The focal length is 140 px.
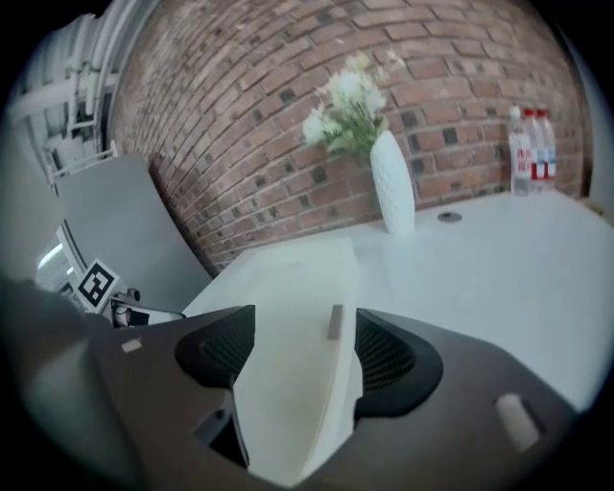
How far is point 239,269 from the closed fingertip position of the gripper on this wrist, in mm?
442

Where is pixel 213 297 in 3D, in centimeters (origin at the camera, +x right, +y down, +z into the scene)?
(-27.9, 17.0, 37.8)

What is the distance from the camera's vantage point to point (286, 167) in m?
0.399

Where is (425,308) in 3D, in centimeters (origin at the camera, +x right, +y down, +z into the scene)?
(15.6, 8.7, 14.8)

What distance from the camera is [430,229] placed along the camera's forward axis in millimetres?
259

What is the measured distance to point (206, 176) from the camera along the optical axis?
1.628ft

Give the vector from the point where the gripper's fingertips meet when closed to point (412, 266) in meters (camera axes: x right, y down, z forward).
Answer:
(0.188, -0.011, 0.109)

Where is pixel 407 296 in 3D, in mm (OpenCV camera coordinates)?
(145, 80, 177)

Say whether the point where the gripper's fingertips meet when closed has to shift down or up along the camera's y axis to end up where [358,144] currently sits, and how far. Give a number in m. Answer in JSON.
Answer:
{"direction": "up", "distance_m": 0.239}

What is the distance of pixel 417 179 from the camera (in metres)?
0.308

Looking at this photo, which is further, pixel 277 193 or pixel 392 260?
pixel 277 193

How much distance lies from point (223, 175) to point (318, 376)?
0.620m

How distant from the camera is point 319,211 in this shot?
17.50 inches

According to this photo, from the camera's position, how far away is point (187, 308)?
14.72 inches

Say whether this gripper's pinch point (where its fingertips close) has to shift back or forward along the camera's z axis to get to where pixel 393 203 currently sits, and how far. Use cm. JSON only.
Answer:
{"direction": "forward", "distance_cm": 14.9}

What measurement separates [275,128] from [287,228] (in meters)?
0.321

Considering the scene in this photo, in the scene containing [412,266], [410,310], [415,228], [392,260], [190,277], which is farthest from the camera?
[190,277]

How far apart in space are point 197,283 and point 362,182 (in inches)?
36.75

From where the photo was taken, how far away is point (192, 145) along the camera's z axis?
16.98 inches

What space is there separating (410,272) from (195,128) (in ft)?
2.588

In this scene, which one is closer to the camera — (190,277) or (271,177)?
(271,177)

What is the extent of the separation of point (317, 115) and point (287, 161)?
0.162 meters

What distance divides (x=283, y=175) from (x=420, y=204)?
406mm

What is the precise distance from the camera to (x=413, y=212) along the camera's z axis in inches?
10.24

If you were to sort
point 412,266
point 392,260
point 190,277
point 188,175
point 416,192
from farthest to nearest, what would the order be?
point 190,277
point 188,175
point 416,192
point 392,260
point 412,266

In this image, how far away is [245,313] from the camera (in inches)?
3.12
